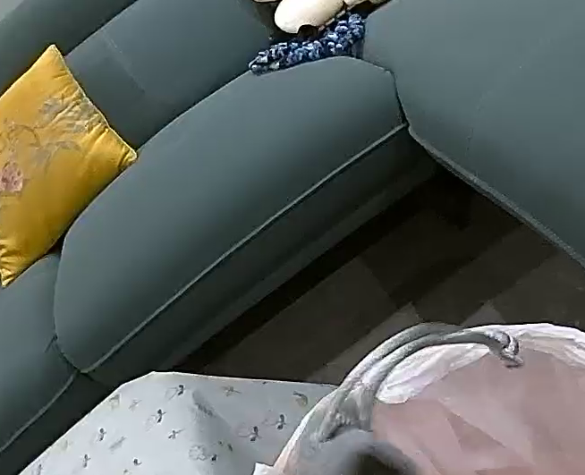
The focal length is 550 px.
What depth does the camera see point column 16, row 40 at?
The depth of point column 16, row 40 is 127.4cm.
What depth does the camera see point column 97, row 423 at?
The depth of point column 97, row 423 is 49.7cm.
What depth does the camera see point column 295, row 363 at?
The depth of point column 295, row 363 is 106.1cm.
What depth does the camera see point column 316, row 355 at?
The depth of point column 316, row 355 is 104.7cm.
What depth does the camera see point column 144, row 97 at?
The depth of point column 144, row 97 is 126.7cm.
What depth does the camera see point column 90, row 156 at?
The depth of point column 90, row 156 is 113.4cm.
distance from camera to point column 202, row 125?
Point column 202, row 125 has a depth from the camera of 106.2cm.
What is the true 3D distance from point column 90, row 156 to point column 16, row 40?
Measured point to point, point column 90, row 156 and point column 16, row 40 are 48.4cm apart.
